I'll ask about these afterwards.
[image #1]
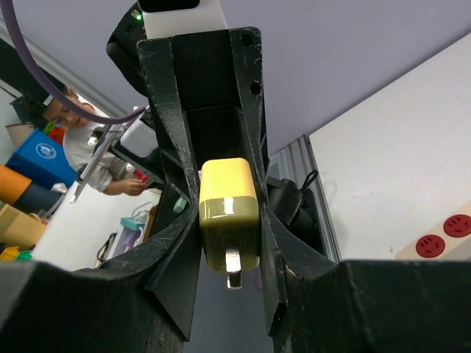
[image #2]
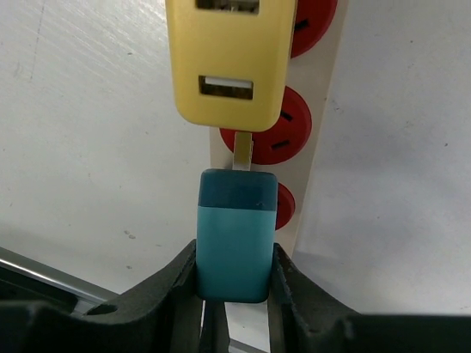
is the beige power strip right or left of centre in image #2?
right
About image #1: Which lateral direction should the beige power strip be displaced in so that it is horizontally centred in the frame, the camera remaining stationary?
left
